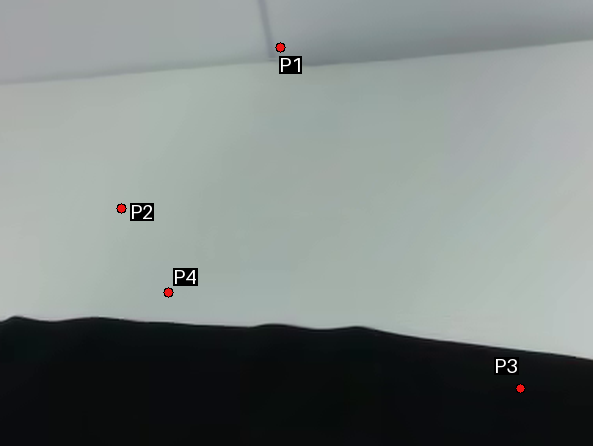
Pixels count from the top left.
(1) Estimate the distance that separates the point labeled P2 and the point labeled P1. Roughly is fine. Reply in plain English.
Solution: Roughly 277 millimeters in a straight line.
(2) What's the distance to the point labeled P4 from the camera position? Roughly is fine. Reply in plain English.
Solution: It's roughly 576 millimeters from the lens.
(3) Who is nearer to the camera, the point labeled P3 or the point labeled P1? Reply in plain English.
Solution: The point labeled P3 is closer.
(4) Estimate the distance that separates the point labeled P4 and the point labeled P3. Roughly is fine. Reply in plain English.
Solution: It comes to 230 millimeters.
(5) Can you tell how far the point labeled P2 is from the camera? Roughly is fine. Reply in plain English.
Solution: Estimated at 698 millimeters.
